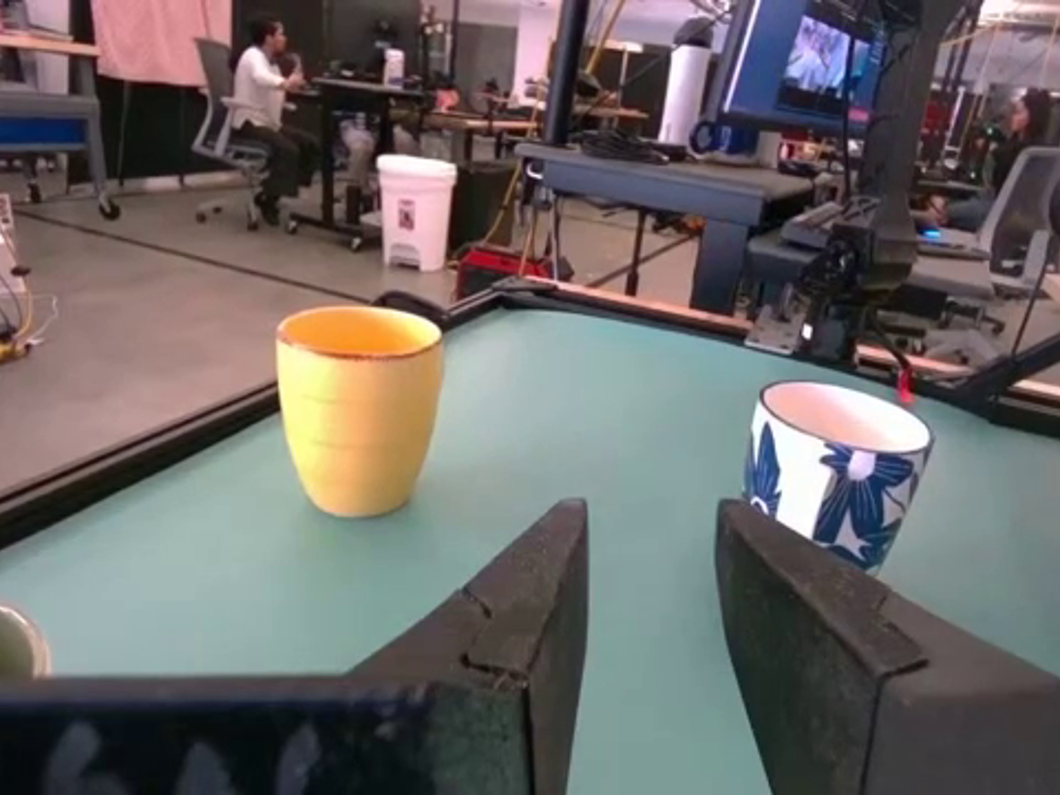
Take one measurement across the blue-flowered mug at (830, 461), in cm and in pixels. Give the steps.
True size ≈ 8.0 cm
Edges: (752, 422), (910, 501)
Size in the image = sqrt((910 - 752)^2 + (501 - 422)^2) = 177 px
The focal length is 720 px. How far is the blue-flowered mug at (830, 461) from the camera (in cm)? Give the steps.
Distance = focal length * true size / size in the image = 720 * 8.0 / 177 = 32.5 cm
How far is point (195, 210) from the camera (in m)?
4.421
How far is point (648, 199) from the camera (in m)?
1.194
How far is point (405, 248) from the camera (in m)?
3.634
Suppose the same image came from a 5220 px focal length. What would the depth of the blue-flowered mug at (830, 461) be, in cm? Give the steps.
Distance = focal length * true size / size in the image = 5220 * 8.0 / 177 = 235.9 cm
